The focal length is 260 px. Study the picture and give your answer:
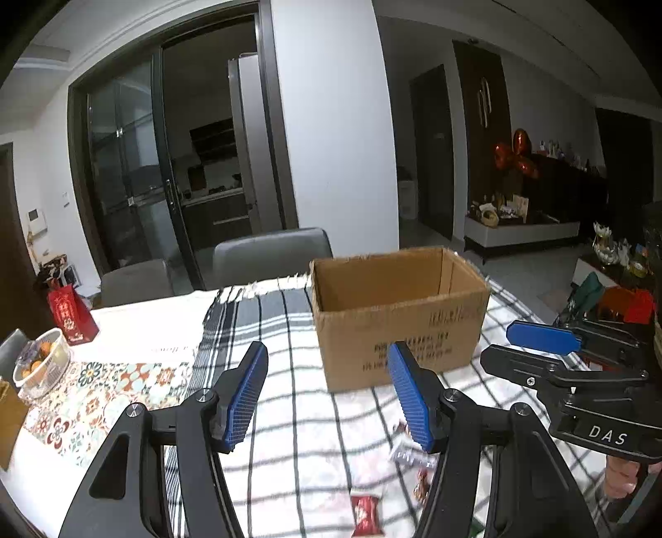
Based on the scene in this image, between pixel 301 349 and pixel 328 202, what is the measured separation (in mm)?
1091

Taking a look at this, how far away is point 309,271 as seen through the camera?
74.5 centimetres

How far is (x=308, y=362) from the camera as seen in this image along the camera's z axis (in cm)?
41.9

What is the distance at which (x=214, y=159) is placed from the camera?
3072mm

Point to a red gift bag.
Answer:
[72,316]

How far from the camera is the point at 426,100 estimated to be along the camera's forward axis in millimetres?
2393

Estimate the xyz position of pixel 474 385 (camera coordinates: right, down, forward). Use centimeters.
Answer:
(22.5, 15.9, 32.0)

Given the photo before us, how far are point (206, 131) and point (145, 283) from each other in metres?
3.121

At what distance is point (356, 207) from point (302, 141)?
0.482m

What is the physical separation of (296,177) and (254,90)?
62.7 cm

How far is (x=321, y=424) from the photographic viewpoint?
30.8 cm

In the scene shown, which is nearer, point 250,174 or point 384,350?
point 384,350

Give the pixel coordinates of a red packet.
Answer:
(366, 511)

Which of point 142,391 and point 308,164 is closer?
point 142,391

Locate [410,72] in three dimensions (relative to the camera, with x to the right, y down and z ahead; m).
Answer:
(1.123, -2.848, 2.453)

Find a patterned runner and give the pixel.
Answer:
(107,397)

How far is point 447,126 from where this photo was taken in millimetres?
2180

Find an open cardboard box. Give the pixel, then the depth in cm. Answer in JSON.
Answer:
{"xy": [397, 314], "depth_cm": 28.3}

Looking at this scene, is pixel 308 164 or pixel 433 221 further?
pixel 433 221

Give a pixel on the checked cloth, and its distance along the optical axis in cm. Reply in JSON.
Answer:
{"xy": [285, 323], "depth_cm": 52.6}

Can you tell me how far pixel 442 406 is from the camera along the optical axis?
7.3 centimetres

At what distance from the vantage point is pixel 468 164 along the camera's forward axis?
2.039 meters
